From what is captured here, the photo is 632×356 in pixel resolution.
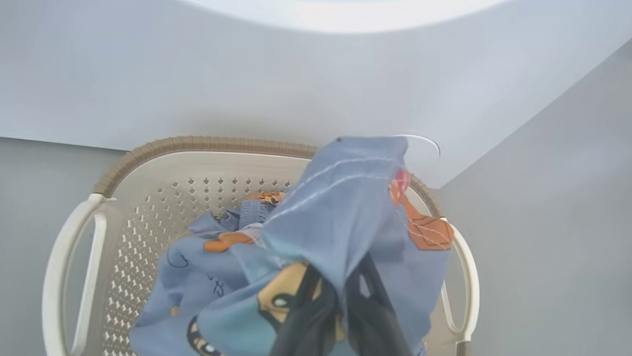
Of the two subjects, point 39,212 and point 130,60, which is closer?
point 130,60

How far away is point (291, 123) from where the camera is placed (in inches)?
13.10

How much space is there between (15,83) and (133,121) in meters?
0.084

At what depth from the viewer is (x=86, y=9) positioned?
223mm

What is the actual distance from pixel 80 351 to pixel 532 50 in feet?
1.216

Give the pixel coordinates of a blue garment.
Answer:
(344, 201)

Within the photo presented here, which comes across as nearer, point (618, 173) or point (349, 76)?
point (349, 76)

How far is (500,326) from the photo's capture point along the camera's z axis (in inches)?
16.44

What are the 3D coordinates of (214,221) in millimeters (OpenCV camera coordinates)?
(-101, 45, 353)

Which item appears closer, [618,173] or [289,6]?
[289,6]

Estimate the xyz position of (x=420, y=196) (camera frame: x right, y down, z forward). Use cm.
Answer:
(9.8, 1.8, 31.4)

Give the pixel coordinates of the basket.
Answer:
(74,255)

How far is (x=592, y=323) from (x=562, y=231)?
146mm

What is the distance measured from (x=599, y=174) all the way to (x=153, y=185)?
791mm

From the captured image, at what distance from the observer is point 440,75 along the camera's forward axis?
10.88 inches

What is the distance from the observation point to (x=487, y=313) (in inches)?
16.55

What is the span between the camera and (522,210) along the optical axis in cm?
52.5

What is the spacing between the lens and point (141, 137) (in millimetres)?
347

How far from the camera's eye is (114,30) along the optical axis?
23.7cm
